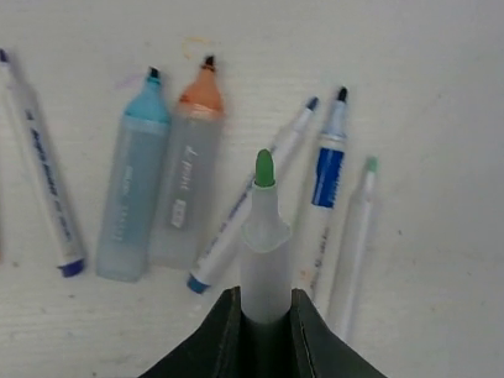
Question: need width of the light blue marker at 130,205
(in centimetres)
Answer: 2.2 cm

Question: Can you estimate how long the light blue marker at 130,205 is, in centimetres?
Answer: 10.2 cm

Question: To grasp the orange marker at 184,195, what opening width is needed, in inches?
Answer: 0.9 in

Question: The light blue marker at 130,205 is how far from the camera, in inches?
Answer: 9.0 in

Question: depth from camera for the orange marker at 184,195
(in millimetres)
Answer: 231 mm

